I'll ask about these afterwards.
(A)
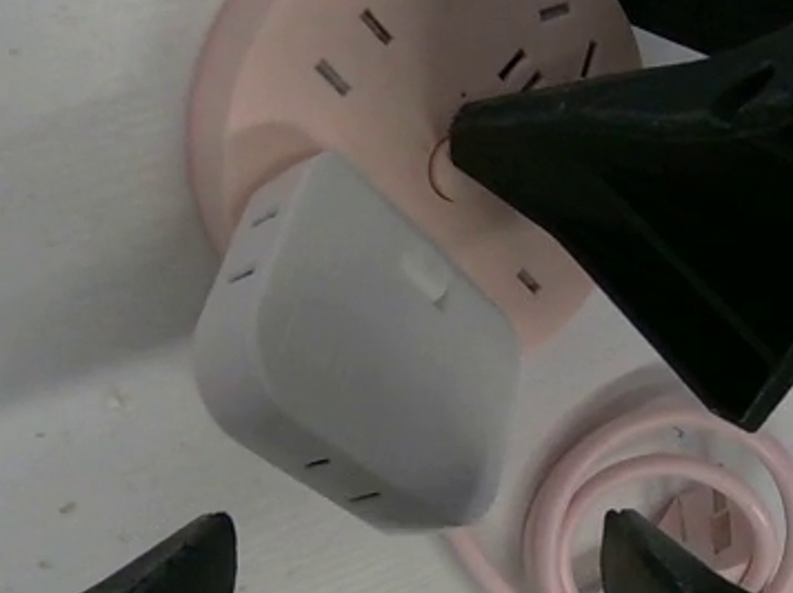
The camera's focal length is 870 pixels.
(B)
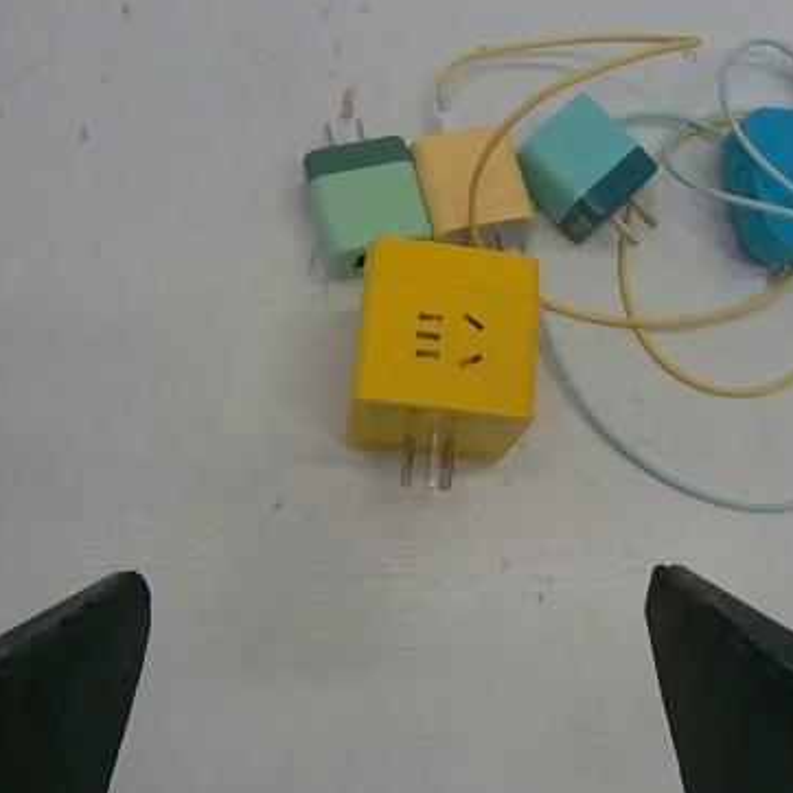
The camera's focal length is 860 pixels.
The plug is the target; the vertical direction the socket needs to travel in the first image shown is down.
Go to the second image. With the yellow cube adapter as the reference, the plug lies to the right in the picture.
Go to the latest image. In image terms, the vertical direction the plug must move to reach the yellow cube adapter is down.
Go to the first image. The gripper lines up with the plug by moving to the left.
